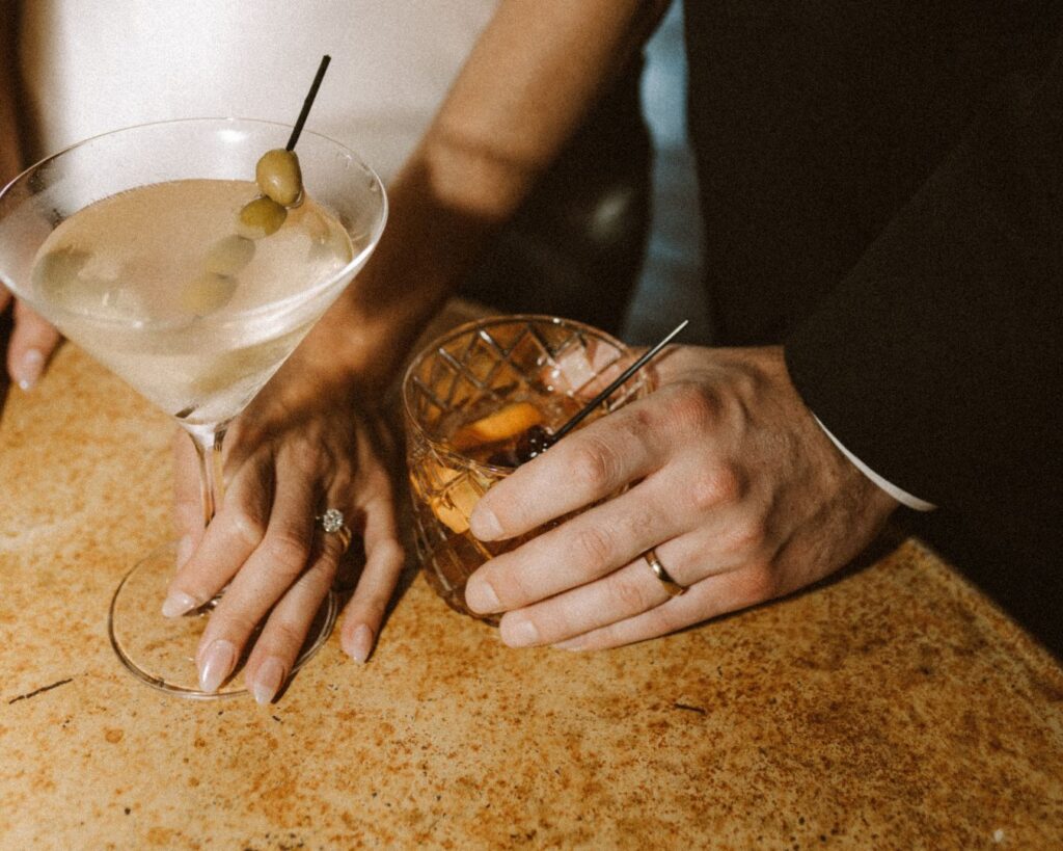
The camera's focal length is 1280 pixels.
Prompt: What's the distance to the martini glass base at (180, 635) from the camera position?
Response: 17.4 inches

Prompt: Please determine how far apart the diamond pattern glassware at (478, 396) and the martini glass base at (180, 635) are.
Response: 5.3 inches

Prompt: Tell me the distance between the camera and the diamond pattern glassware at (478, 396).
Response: 18.7 inches

